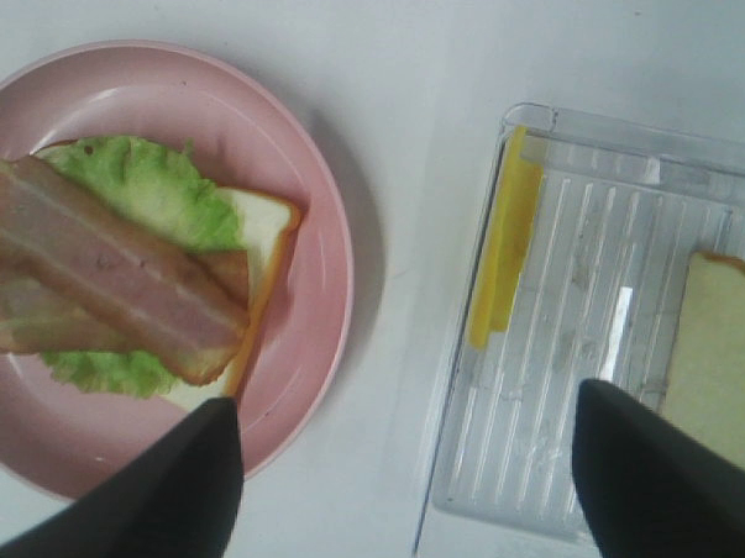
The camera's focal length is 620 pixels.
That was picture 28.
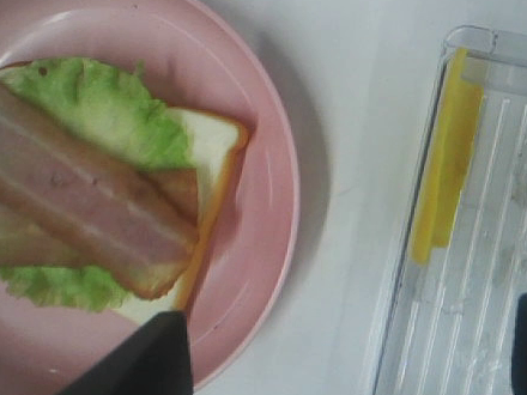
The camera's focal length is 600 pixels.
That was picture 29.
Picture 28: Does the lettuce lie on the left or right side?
left

